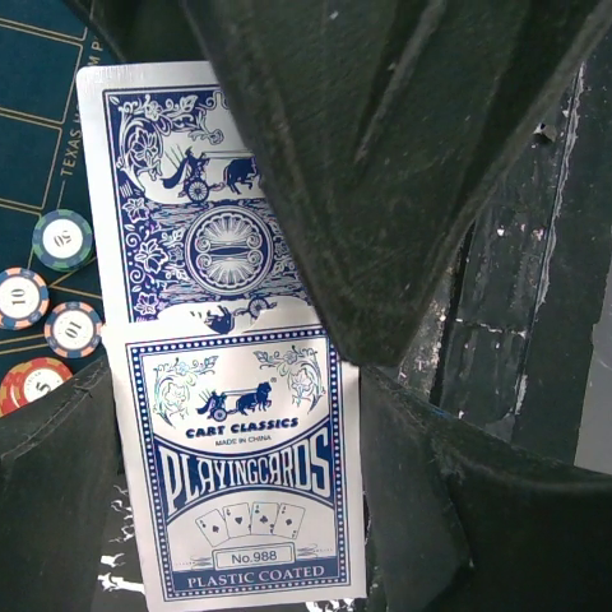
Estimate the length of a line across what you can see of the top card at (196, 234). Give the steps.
True span ≈ 6.2 cm
Opposite edges: (175, 64), (209, 328)
Span in pixels = √((209 - 175)² + (328 - 64)²) = 266 px
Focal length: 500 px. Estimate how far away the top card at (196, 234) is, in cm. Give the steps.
Distance from the camera = focal length · true span / span in pixels = 500 · 6.2 / 266 = 11.7 cm
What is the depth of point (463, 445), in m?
0.08
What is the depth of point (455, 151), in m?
0.08
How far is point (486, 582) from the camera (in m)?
0.07
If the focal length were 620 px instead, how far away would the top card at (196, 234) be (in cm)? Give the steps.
Distance from the camera = focal length · true span / span in pixels = 620 · 6.2 / 266 = 14.5 cm
